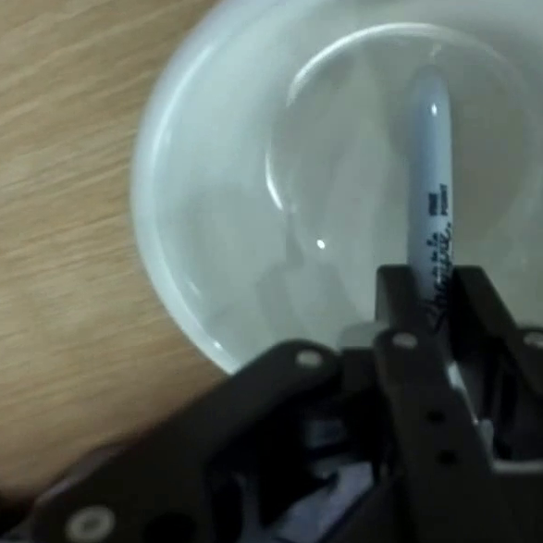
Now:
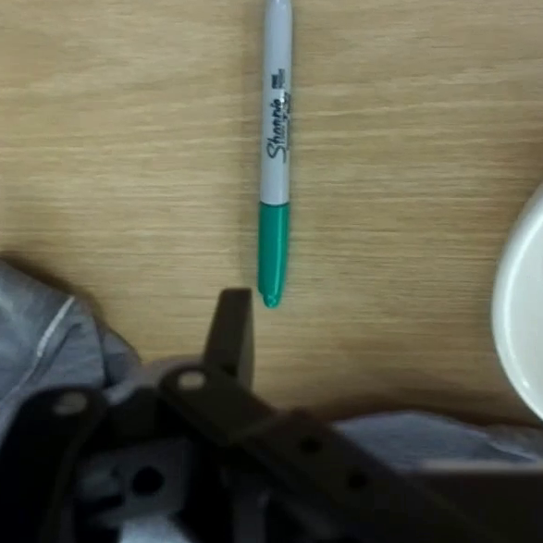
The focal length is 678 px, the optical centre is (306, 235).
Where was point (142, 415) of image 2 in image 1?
on the gripper
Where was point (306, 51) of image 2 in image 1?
out of view
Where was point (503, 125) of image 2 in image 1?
[162, 45]
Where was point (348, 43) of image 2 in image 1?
out of view
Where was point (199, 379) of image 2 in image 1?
on the gripper
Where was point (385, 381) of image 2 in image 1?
[203, 376]
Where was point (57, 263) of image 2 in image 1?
out of view
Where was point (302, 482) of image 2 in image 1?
on the gripper
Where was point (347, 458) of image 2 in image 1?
on the gripper
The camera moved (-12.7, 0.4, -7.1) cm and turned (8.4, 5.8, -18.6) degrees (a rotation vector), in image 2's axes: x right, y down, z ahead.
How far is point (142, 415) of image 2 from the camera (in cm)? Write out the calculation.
In image 1: it moves with the camera, so can't triangulate
Depth by eye ≈ 11.3 cm
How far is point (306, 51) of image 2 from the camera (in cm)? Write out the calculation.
In image 1: out of view, so can't triangulate
Depth by eye ≈ 27.3 cm
